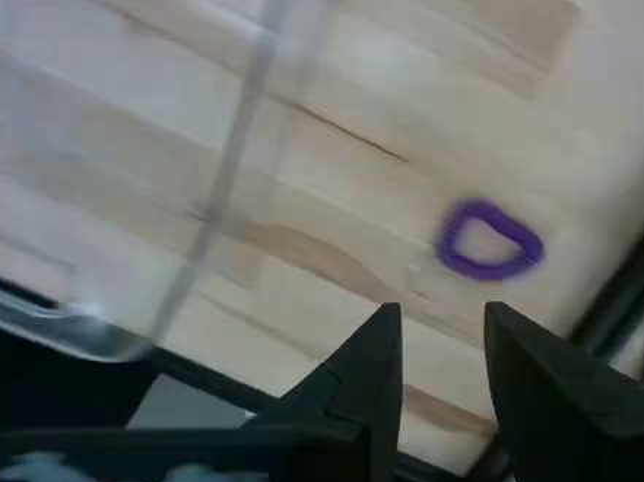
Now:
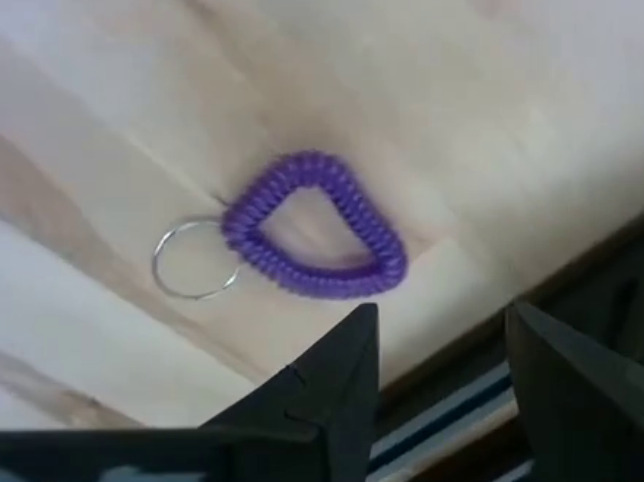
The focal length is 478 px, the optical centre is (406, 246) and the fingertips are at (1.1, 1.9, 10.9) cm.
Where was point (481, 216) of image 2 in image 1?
[580, 204]
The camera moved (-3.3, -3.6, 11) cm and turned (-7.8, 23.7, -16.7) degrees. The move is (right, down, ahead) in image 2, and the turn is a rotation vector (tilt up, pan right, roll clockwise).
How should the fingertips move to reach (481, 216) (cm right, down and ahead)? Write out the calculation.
In image 1: (580, 204)
Lens distortion: small
With the camera's turn undone = (580, 204) rotated by (7.8, -23.7, 16.7) degrees = (392, 164)
Shift in x = 392 - 481 = -89 px
Pixels from centre = 392 - 406 = -14 px
Depth = (focal length × move right - pixels from centre × move ahead) / shift = (478 × (-3.3) - (-14) × 11) / (-89) = (-1577.4 - (-154)) / (-89) = -1423.4 / (-89) = 16.0 cm
Right of the camera = (x - centre x) × depth / focal length = (481 - 406) × 16.0 / 478 = 2.5 cm
Down from the camera = (y - centre y) × depth / focal length = (216 - 246) × 16.0 / 478 = -1.0 cm
From the fingertips = (right, down, depth) - fingertips = (2.5, -1.0, 16.0) - (1.1, 1.9, 10.9) = (1.4, -2.9, 5.1) cm
Would the fingertips close on that exact spot? no
